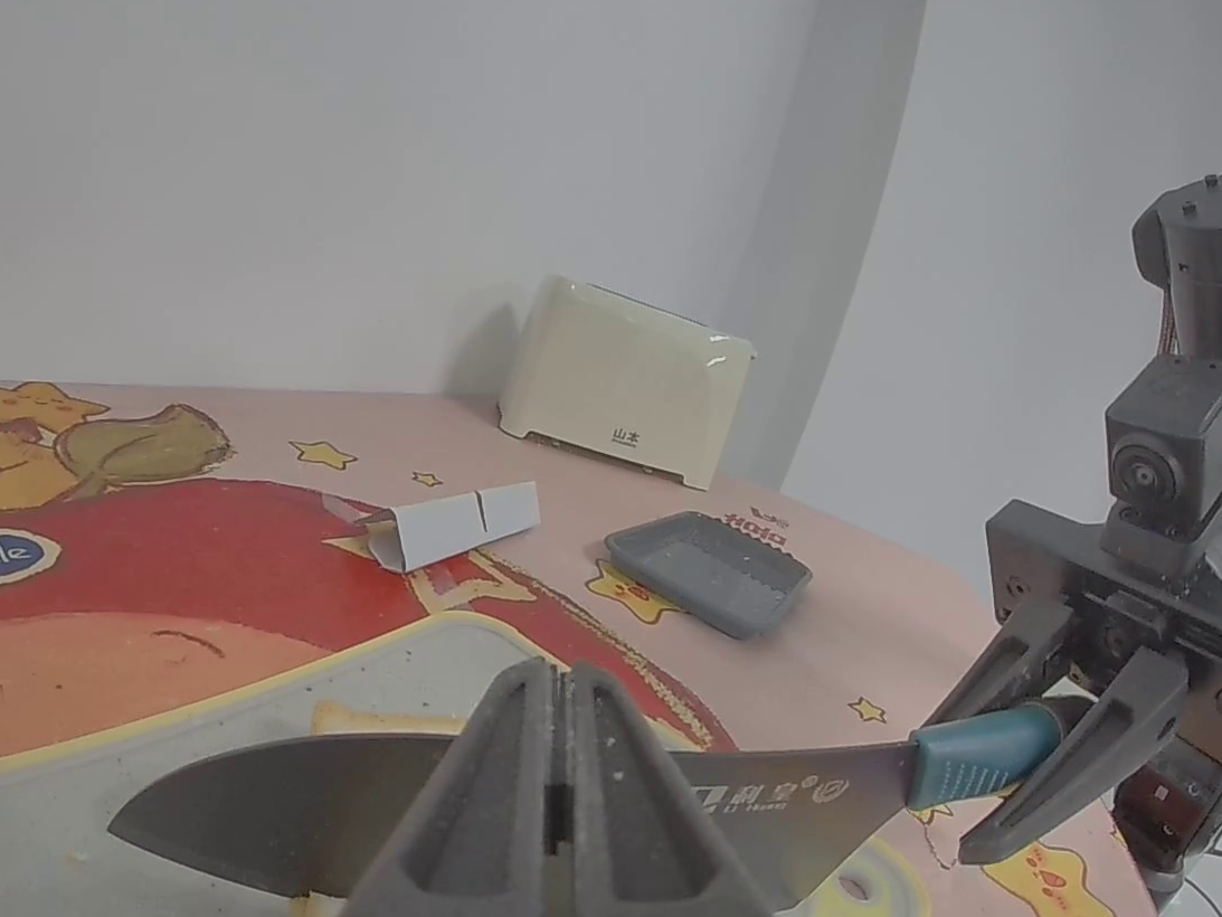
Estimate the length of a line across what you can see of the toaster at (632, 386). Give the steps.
Physical span ≈ 23.1 cm
Opposite edges: (519, 349), (731, 419)
Span in pixels = √((731 − 519)² + (419 − 349)²) = 223 px
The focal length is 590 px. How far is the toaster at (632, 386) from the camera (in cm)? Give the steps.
Distance = focal length × physical span ÷ span in pixels = 590 × 23.1 ÷ 223 = 61.1 cm
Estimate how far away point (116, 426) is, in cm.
27.6
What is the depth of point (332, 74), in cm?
38.7
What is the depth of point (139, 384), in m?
0.34
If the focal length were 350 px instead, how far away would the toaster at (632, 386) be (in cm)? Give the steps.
Distance = focal length × physical span ÷ span in pixels = 350 × 23.1 ÷ 223 = 36.3 cm
